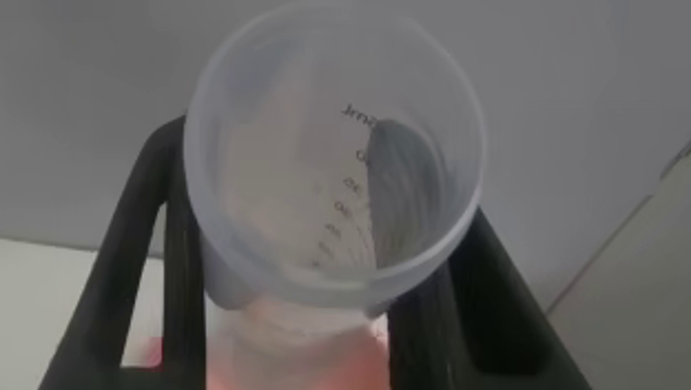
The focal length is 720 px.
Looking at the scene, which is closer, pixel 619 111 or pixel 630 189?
pixel 619 111

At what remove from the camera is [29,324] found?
1.361 feet

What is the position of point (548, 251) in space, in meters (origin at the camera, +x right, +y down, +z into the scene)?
(0.122, 0.034, 0.468)

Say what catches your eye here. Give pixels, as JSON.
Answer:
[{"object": "clear graduated test tube", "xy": [291, 100]}]

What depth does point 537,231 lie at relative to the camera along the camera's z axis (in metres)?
0.45

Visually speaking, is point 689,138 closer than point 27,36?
No

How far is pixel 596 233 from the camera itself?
0.45m

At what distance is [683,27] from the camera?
33.5 centimetres

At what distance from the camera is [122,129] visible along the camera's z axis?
1.211 feet

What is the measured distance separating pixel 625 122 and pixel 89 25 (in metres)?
0.27

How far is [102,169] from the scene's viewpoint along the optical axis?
39.5 centimetres

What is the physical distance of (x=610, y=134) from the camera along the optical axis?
1.268 feet

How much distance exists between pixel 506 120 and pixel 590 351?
272 mm

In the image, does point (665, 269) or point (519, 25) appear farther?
point (665, 269)

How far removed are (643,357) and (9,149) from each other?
483mm

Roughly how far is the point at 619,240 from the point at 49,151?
1.106 feet

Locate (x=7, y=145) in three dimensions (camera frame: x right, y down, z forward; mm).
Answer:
(-188, -28, 377)

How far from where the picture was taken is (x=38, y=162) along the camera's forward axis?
38.9cm
